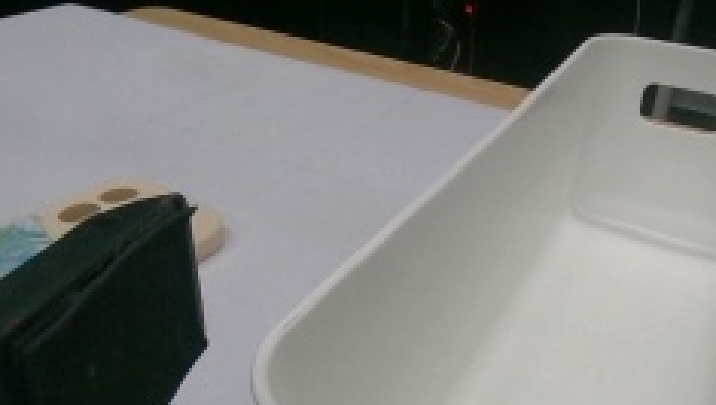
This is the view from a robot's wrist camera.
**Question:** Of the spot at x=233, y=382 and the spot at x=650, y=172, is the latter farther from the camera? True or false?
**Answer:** true

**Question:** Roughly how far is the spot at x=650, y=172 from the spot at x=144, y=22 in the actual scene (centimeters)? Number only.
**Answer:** 49.5

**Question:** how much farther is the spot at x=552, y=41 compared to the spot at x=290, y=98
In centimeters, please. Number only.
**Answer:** 129.8

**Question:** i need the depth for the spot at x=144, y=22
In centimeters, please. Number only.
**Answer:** 64.8

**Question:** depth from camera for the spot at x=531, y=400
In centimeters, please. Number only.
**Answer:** 24.1

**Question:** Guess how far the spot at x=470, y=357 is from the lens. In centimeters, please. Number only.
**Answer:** 25.0

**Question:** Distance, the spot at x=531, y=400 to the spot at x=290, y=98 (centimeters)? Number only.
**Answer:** 31.5

